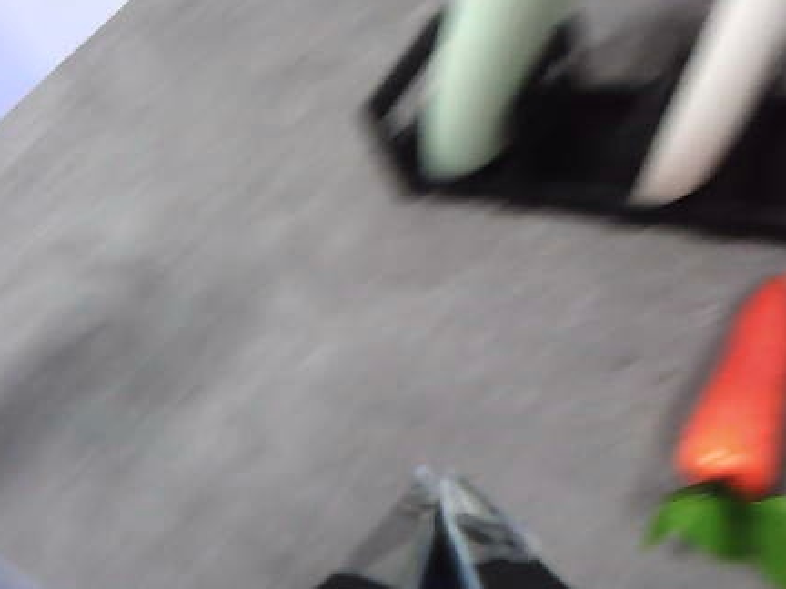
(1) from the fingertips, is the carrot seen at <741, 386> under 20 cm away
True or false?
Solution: false
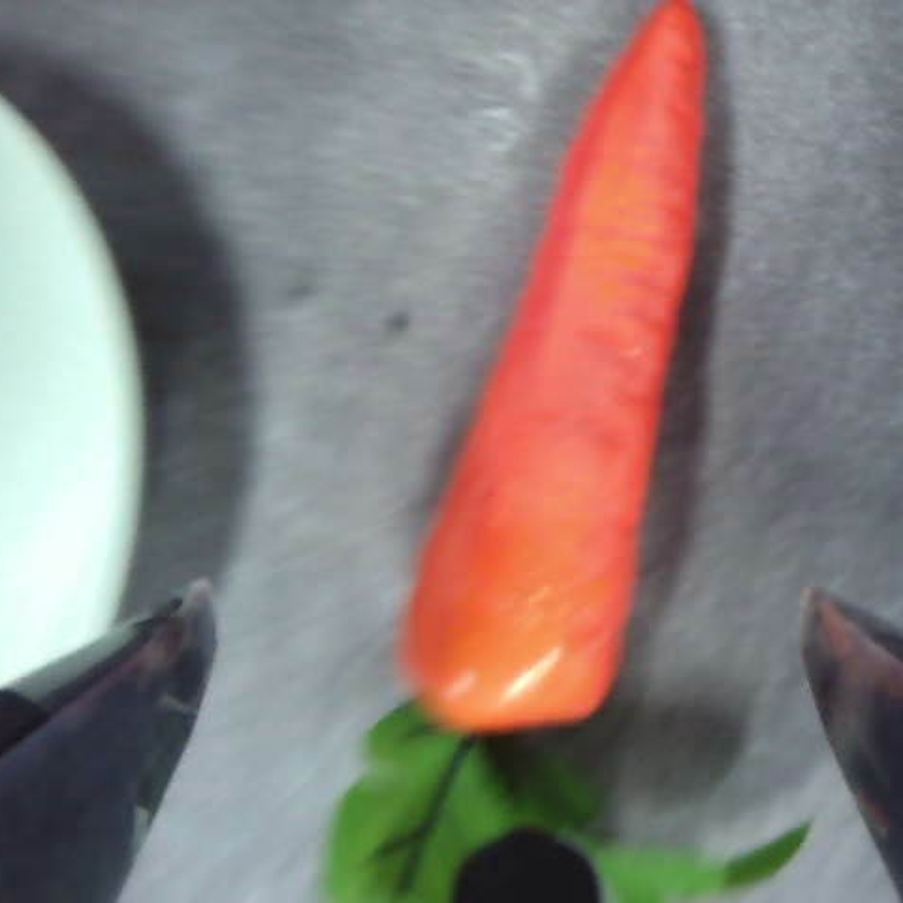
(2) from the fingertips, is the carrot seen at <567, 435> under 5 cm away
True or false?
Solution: true
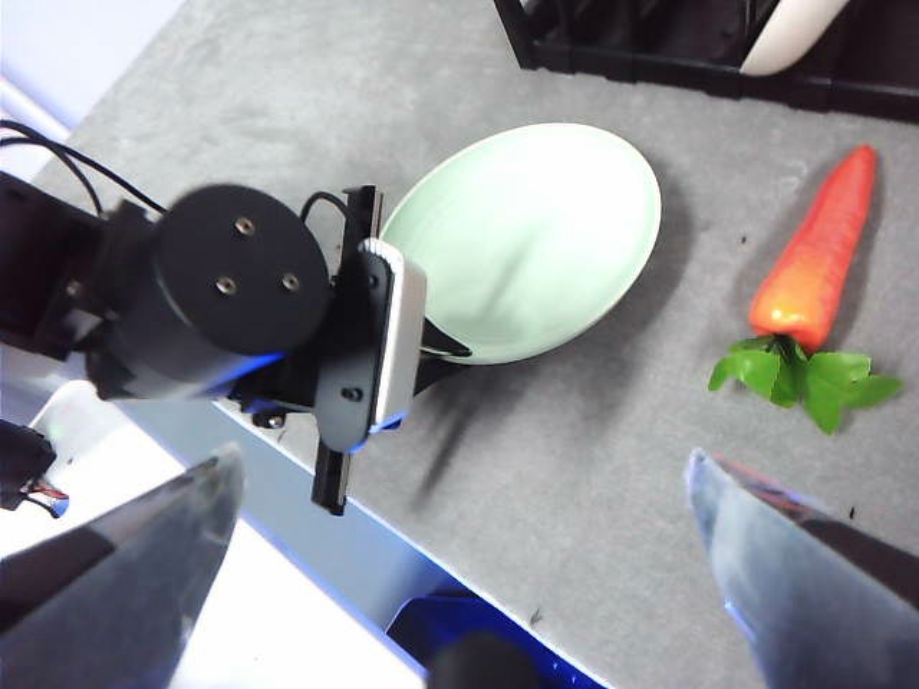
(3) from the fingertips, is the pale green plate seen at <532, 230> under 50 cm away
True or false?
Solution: true
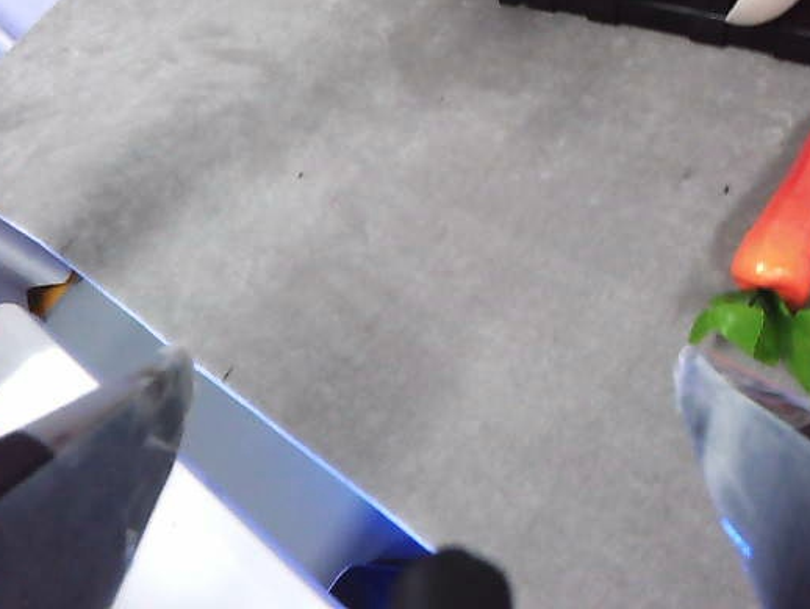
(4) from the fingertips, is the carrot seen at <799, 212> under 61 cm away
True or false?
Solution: true
